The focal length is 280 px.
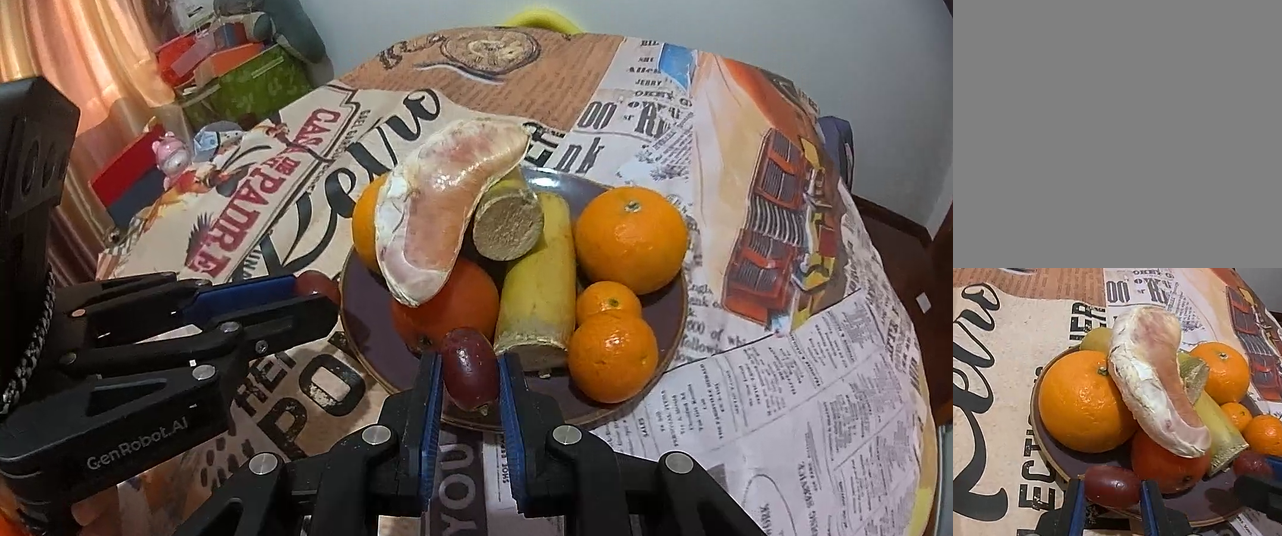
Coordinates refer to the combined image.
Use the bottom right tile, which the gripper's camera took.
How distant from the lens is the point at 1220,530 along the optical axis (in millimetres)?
164

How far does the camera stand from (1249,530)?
0.543ft

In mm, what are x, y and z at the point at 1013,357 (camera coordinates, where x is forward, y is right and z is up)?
(248, -96, 42)

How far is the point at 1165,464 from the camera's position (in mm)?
150

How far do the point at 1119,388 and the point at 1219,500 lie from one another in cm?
9.7

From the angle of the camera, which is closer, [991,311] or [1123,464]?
[1123,464]

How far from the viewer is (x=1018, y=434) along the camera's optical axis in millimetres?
189

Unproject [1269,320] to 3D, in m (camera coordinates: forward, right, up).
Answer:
(0.428, 0.264, 0.144)

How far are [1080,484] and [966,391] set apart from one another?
143 millimetres

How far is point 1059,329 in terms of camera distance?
11.42 inches

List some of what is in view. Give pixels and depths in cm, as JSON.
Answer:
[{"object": "peeled pomelo wedge", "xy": [1153, 376], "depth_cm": 14.3}, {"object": "dark brown plate", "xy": [1206, 504], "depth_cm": 16.3}, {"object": "dark red date", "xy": [1112, 485], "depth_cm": 11.9}]

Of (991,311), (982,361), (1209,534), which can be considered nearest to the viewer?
(1209,534)

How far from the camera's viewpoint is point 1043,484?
167 mm

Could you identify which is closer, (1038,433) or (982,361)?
(1038,433)

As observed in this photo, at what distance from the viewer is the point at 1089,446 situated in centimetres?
16.6

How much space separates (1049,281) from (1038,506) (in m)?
0.296

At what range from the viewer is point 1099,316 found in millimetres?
324

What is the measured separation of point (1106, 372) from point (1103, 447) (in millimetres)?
44
